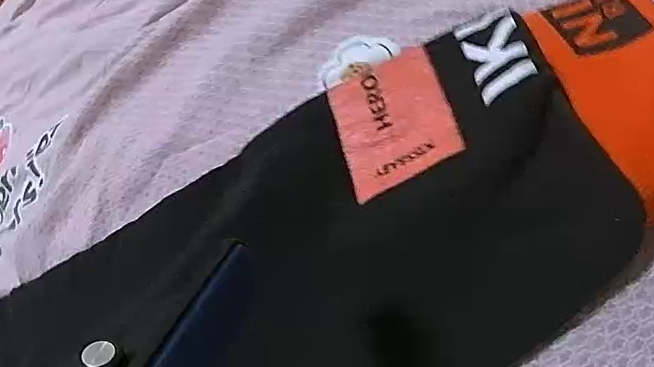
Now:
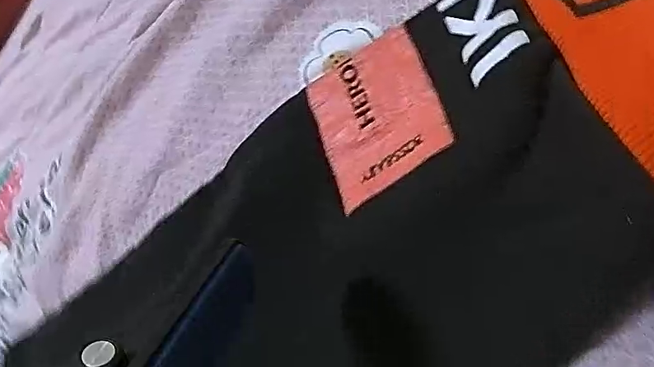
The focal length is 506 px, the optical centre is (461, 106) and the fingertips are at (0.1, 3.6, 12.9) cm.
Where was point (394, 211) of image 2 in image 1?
[406, 207]
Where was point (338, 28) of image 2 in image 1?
[357, 41]
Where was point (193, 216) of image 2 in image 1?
[199, 204]
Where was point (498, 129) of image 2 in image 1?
[505, 140]
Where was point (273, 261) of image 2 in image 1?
[280, 253]
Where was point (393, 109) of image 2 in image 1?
[409, 116]
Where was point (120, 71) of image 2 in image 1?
[133, 54]
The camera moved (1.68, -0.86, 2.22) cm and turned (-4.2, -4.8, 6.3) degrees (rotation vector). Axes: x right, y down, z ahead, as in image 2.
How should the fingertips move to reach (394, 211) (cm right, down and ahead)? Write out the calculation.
Same point in image 1: (406, 207)
Lens distortion: small
With the camera's turn undone = (406, 207) rotated by (4.2, 4.8, -6.3) degrees = (458, 172)
Parallax in x = 458 - 394 = 64 px
Pixels from centre = 458 - 461 = -3 px
Depth = (focal length * move right - pixels from centre * move ahead) / parallax = (506 * 1.68 - (-3) * 2.22) / 64 = (850.08 - (-6.66)) / 64 = 856.74 / 64 = 13.4 cm
Right of the camera = (x - centre x) * depth / focal length = (394 - 461) * 13.4 / 506 = -1.8 cm
Down from the camera = (y - centre y) * depth / focal length = (211 - 106) * 13.4 / 506 = 2.8 cm
From the fingertips = (right, down, depth) - fingertips = (-1.8, 2.8, 13.4) - (0.1, 3.6, 12.9) = (-1.9, -0.8, 0.5) cm
Would the fingertips close on that exact spot? maybe
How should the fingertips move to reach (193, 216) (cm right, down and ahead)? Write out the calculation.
Same point in image 1: (199, 204)
Lens distortion: too large to triangulate
Depth ~ 16.5 cm
Right of the camera ~ -9.9 cm
Down from the camera ~ 4.1 cm
From the fingertips = (right, down, depth) - fingertips = (-9.9, 4.1, 16.5) - (0.1, 3.6, 12.9) = (-10.0, 0.5, 3.6) cm
Would the fingertips close on that exact spot? no
